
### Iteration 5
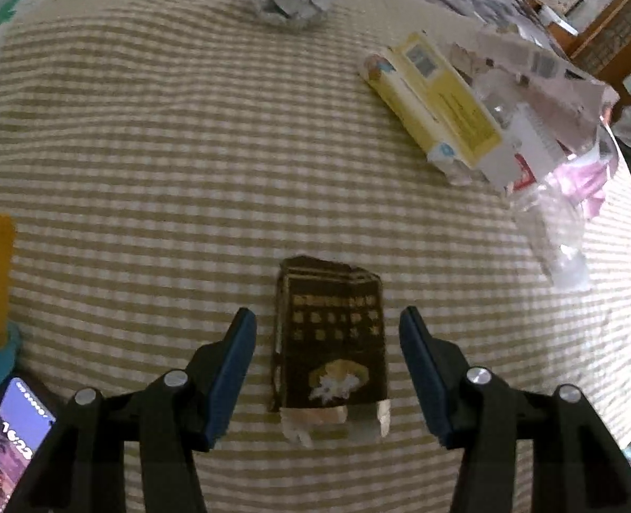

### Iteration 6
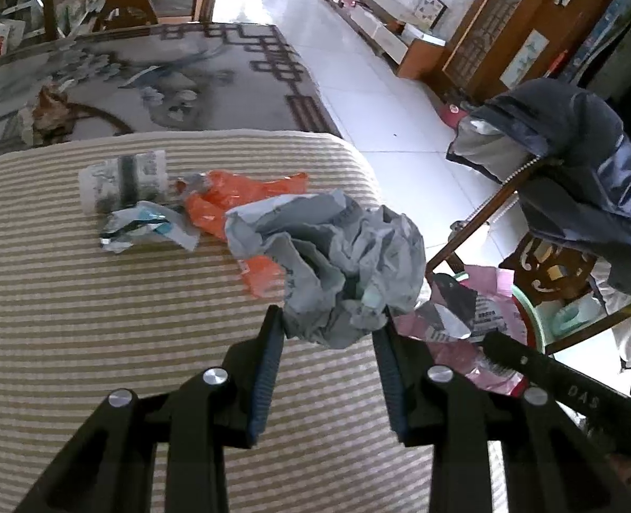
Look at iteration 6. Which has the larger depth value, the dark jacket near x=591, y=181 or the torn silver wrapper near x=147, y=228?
dark jacket
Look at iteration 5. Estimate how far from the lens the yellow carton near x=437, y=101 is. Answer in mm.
190

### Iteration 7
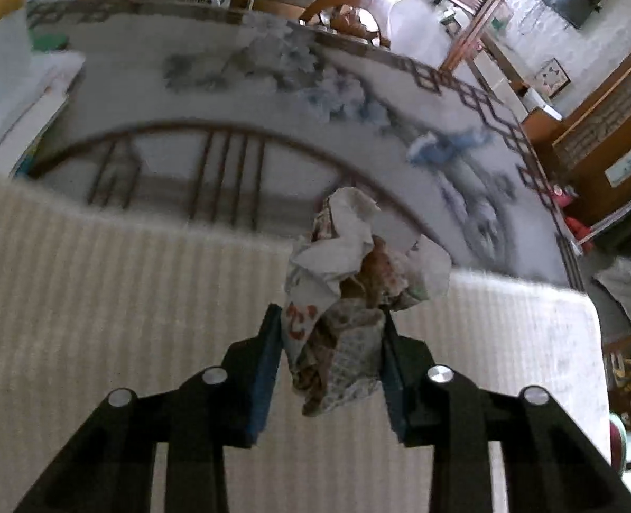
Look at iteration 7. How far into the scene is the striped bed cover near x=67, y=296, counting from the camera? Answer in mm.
149
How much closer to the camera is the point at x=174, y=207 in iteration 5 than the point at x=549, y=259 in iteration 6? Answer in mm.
370
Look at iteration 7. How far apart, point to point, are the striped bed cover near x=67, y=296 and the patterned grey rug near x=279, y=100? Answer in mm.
241
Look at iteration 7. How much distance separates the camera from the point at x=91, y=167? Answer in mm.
191
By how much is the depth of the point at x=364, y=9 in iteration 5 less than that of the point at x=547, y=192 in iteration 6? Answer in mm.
232
